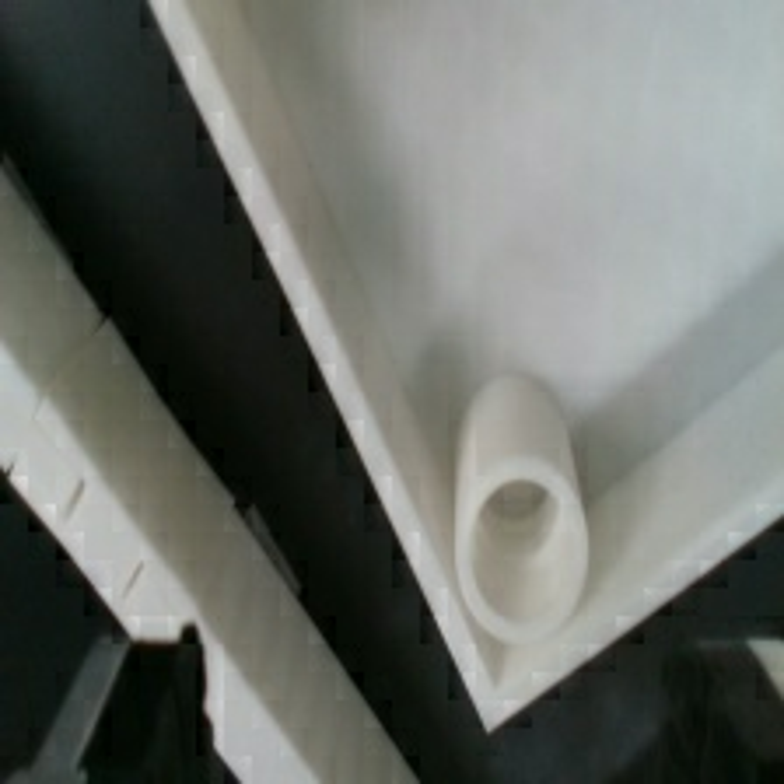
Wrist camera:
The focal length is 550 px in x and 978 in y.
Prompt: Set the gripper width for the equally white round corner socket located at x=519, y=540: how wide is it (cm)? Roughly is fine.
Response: 3

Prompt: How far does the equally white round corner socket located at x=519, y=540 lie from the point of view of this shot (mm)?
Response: 161

